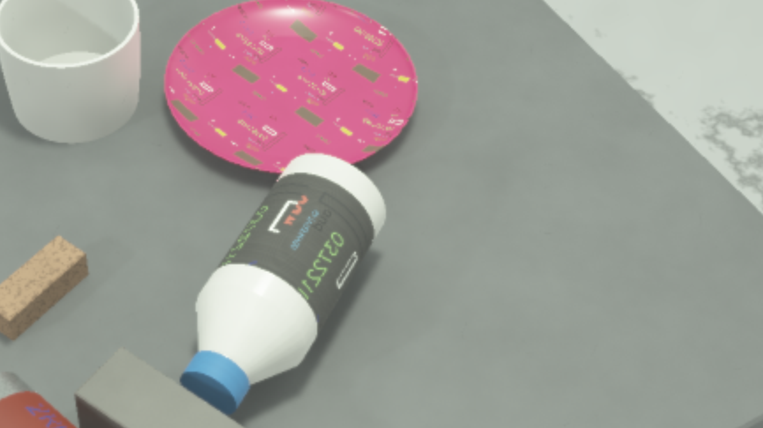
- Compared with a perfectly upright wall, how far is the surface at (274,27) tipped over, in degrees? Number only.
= 70
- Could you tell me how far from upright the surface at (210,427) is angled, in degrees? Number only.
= 90
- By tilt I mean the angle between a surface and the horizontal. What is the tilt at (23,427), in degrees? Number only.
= 14
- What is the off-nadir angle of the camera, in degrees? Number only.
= 41
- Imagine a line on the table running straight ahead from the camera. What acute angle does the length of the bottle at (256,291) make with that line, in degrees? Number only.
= 19
